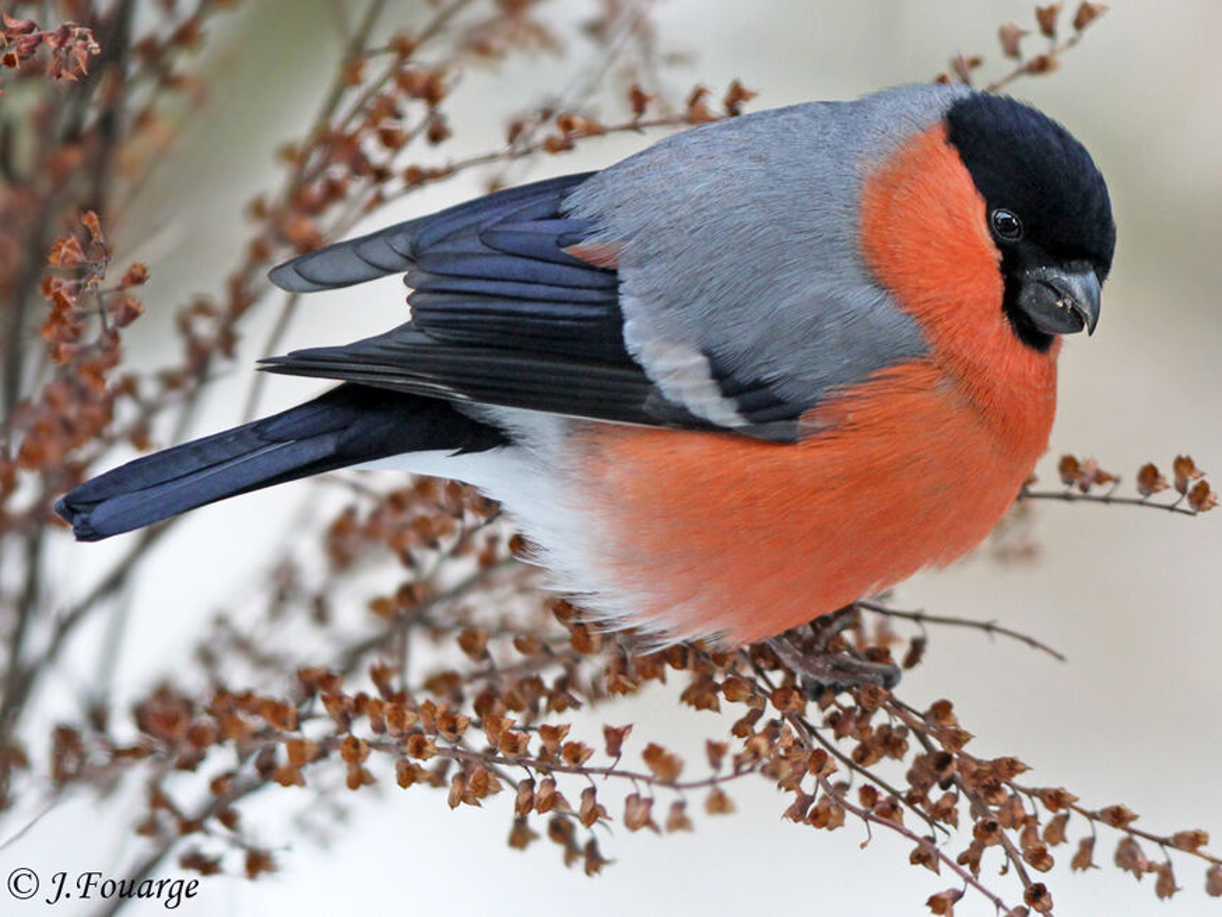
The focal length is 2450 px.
What is the true length of the male bullfinch at (708, 358), not its size in pixels? Tell me briefly.
close to 14.0 centimetres

How far away from the viewer does the male bullfinch at (708, 358) sit? Answer in a sentence.
Its depth is about 31.6 centimetres.

Planning a pinch grasp on the male bullfinch at (708, 358): how wide is it? Tell me briefly.
Roughly 6.6 centimetres.

